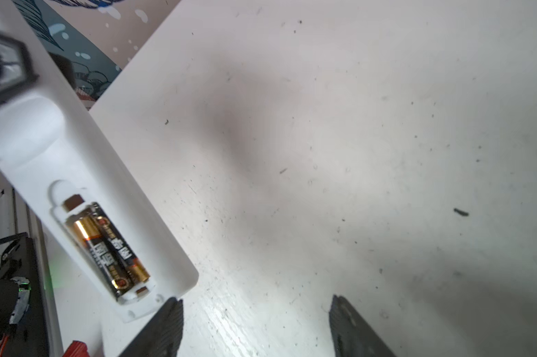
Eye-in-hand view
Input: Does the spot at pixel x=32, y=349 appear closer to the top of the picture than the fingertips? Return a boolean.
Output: False.
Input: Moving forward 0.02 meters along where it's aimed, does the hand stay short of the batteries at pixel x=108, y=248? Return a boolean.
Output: true
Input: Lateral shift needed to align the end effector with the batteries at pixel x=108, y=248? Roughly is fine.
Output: It comes to 8 centimeters to the left.
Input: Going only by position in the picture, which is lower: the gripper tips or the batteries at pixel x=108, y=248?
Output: The gripper tips are lower in the picture.
